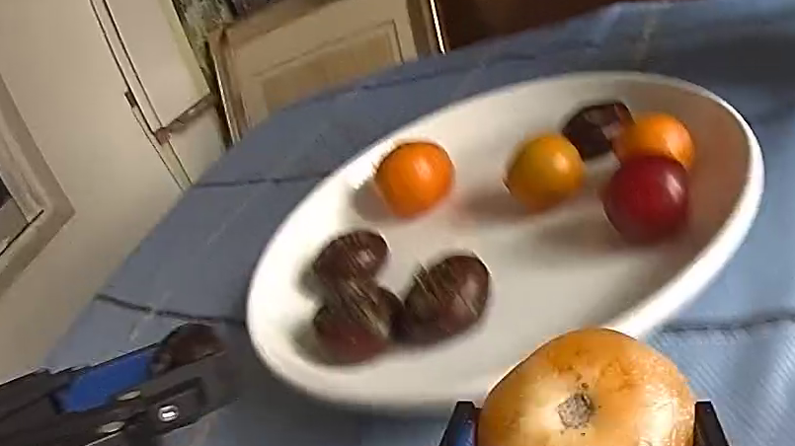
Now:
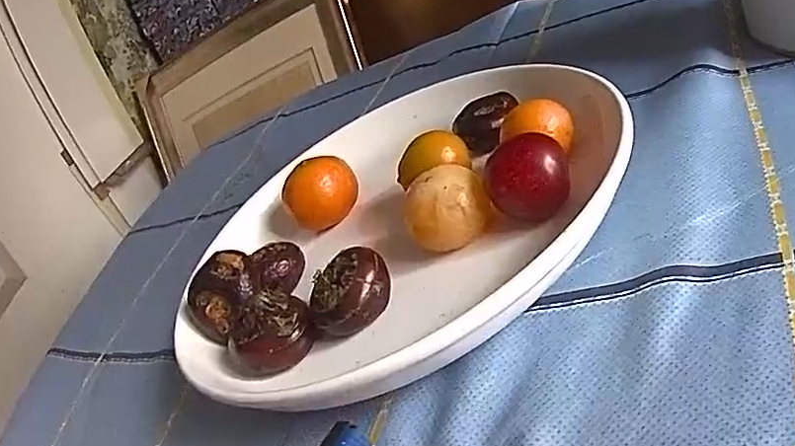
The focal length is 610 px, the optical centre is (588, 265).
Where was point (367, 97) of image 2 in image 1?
[458, 83]
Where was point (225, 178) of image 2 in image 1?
[300, 144]
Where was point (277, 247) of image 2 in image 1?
[367, 233]
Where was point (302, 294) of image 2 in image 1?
[395, 288]
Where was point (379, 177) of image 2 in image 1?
[479, 172]
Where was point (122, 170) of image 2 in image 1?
[186, 117]
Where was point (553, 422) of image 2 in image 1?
out of view
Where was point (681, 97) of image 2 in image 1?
out of view
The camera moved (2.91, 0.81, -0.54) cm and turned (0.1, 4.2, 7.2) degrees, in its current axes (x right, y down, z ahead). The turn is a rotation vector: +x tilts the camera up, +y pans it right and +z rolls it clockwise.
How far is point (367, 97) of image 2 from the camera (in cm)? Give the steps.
In image 1: (458, 83)
Lens distortion: too large to triangulate
Estimated depth: about 52.1 cm
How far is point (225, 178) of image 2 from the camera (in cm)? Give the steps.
In image 1: (300, 144)
Lens distortion: too large to triangulate
Estimated depth: about 51.6 cm
